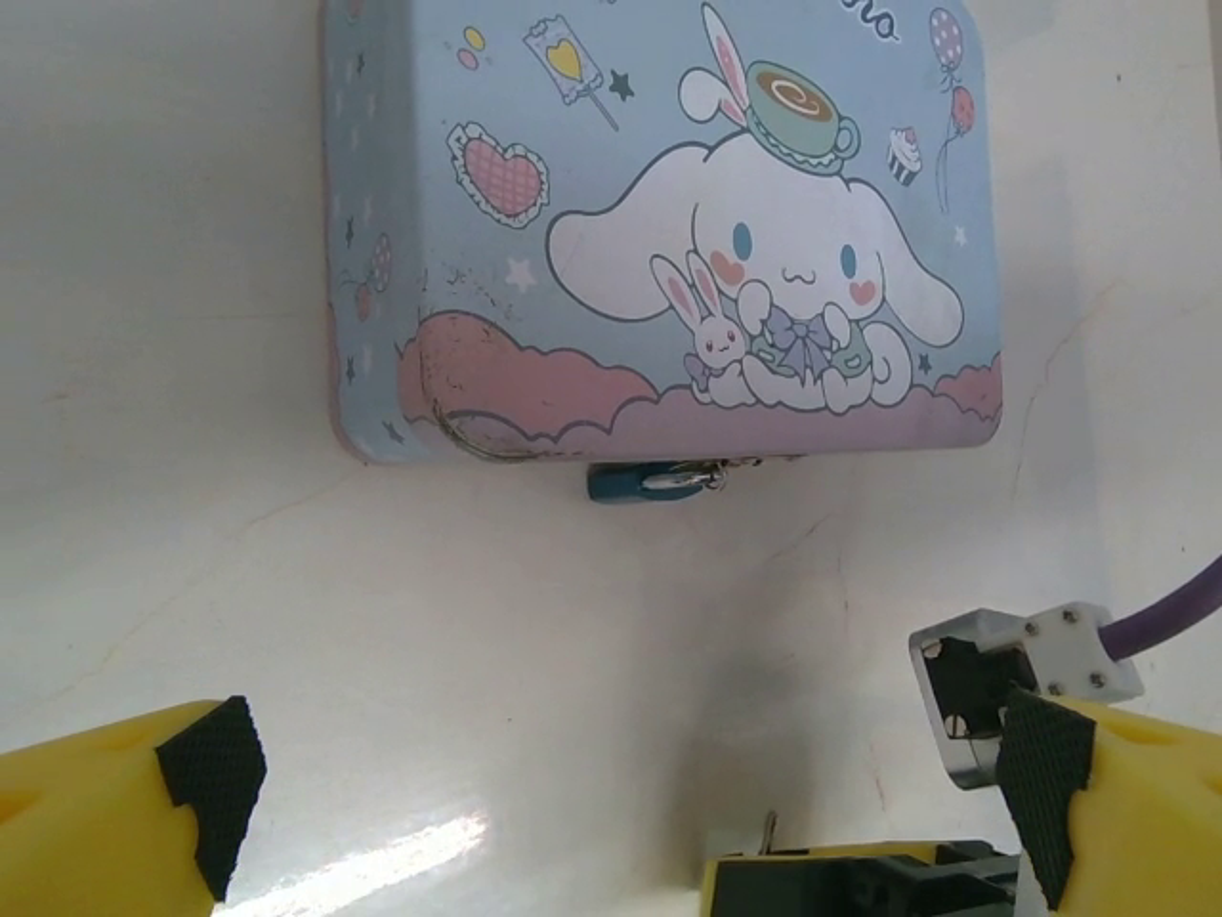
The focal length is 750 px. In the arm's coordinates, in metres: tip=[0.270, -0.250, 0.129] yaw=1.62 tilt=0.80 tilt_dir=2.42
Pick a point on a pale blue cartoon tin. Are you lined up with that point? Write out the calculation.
Pale blue cartoon tin: at (650, 230)
Where the gripper would land if lowered vertically: (359, 637)
Gap right in the picture ≈ 0.033 m
Gap up in the picture ≈ 0.084 m
Picture right, in the arm's axes = (cos(yaw), sin(yaw)) = (cos(1.62), sin(1.62)) = (-0.049, 0.999)
Picture up, in the arm's axes = (-sin(yaw), cos(yaw)) = (-0.999, -0.049)
Move = gap right × picture right + gap up × picture up = 0.033 × (-0.049, 0.999) + 0.084 × (-0.999, -0.049) = (-0.086, 0.029) m
New position = tip + move = (0.270, -0.250) + (-0.086, 0.029) = (0.184, -0.221) m
Distance to move = √((-0.086)² + 0.029²) = 0.091 m
Lined up (within 0.02 m)? 0.091 ≥ 0.02, so no
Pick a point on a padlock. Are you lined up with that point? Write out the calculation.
Padlock: at (650, 482)
Where the gripper would land if lowered vertically: (359, 637)
Gap right in the picture ≈ 0.067 m
Gap up in the picture ≈ 0.039 m
Picture right, in the arm's axes = (cos(yaw), sin(yaw)) = (cos(1.62), sin(1.62)) = (-0.049, 0.999)
Picture up, in the arm's axes = (-sin(yaw), cos(yaw)) = (-0.999, -0.049)
Move = gap right × picture right + gap up × picture up = 0.067 × (-0.049, 0.999) + 0.039 × (-0.999, -0.049) = (-0.042, 0.065) m
New position = tip + move = (0.270, -0.250) + (-0.042, 0.065) = (0.228, -0.185) m
Distance to move = √((-0.042)² + 0.065²) = 0.077 m
Lined up (within 0.02 m)? 0.077 ≥ 0.02, so no
